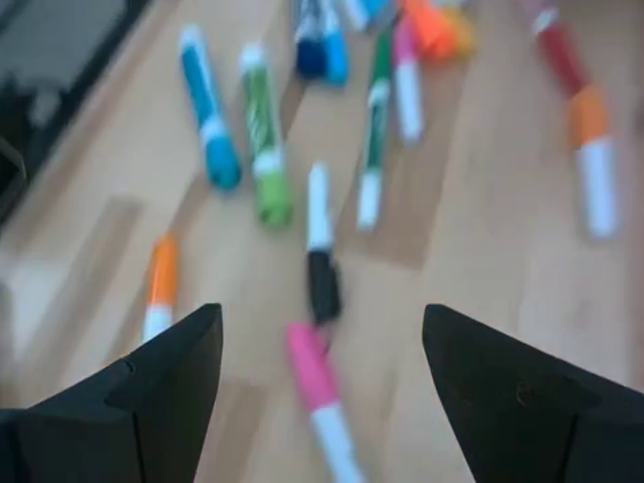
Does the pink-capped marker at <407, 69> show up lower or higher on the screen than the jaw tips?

In the picture, the pink-capped marker at <407, 69> appears higher than the jaw tips.

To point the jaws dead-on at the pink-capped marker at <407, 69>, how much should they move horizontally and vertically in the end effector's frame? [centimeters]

Shift 6.1 cm right and 6.2 cm up.

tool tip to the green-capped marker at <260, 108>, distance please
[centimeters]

Around 16.4 cm, I'd say.

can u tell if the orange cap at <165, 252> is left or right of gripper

Left, as far as I can tell.

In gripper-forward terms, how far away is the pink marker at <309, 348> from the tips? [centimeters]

Roughly 6.9 cm.

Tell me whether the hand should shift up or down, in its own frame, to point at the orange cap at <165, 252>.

Move down.

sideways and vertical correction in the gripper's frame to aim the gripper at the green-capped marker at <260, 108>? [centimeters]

Shift 2.2 cm left and 4.1 cm up.

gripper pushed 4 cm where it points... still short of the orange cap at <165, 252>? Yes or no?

Yes.

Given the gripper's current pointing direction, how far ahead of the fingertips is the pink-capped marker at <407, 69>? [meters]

Looks like 0.174 m.

